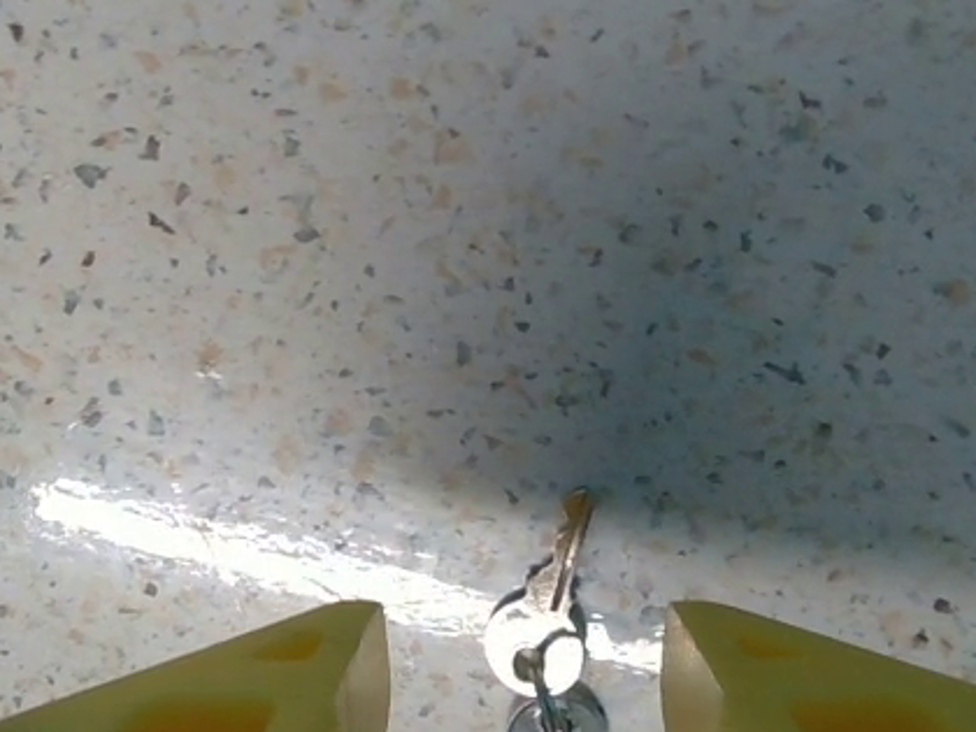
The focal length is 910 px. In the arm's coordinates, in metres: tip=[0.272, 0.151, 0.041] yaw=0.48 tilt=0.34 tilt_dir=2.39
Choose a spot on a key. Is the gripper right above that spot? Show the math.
Key: pixel (556, 612)
Spot straight below the gripper: (549, 527)
Error right in the picture ≈ 0.001 m
Error up in the picture ≈ -0.012 m
Picture right, in the arm's axes = (cos(yaw), sin(yaw)) = (cos(0.48), sin(0.48)) = (0.887, 0.462)
Picture up, in the arm's axes = (-sin(yaw), cos(yaw)) = (-0.462, 0.887)
Move = error right * picture right + error up * picture up = 0.001 * (0.887, 0.462) + (-0.012) * (-0.462, 0.887) = (0.006, -0.010) m
Goal = tip + move = (0.272, 0.151) + (0.006, -0.010) = (0.278, 0.141) m
Length of the move = sqrt(0.006^2 + (-0.010)^2) = 0.012 m
Lined up (within 0.02 m)? 0.012 < 0.02, so yes
